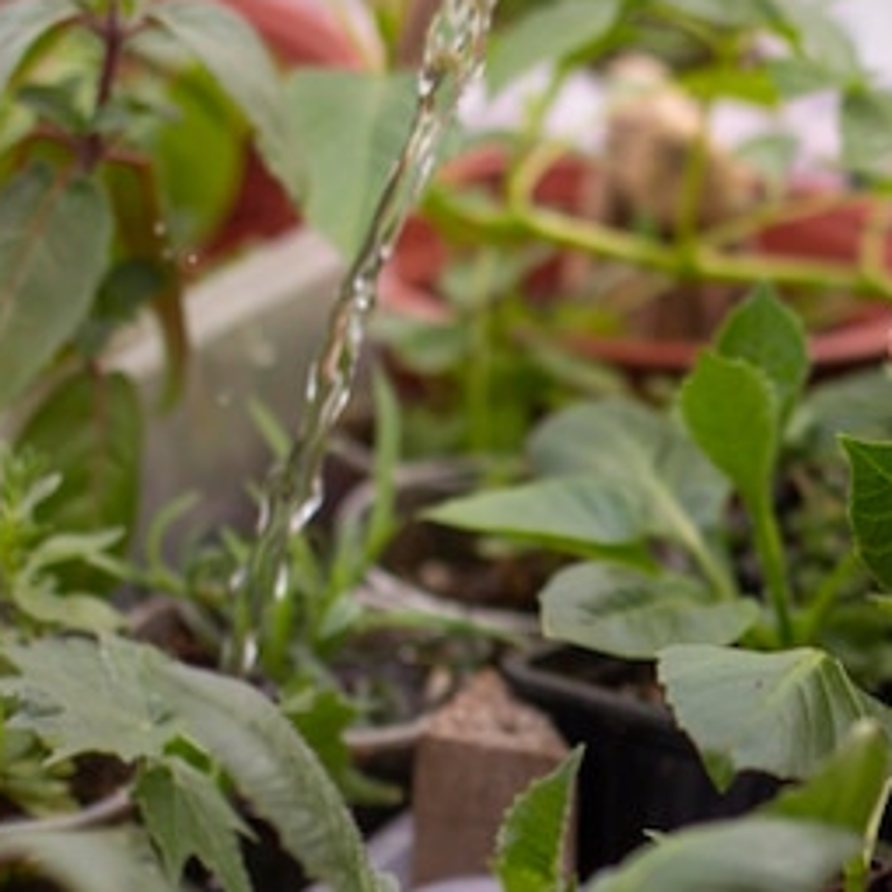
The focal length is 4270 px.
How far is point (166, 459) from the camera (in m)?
1.15
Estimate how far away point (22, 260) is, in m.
1.02
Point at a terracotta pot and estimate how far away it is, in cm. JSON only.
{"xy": [676, 355], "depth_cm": 123.4}
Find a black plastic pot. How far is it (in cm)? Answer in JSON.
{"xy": [624, 753], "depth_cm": 99.7}
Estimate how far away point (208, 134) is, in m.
1.21
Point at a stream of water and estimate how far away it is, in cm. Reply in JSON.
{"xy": [473, 19], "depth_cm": 100.5}
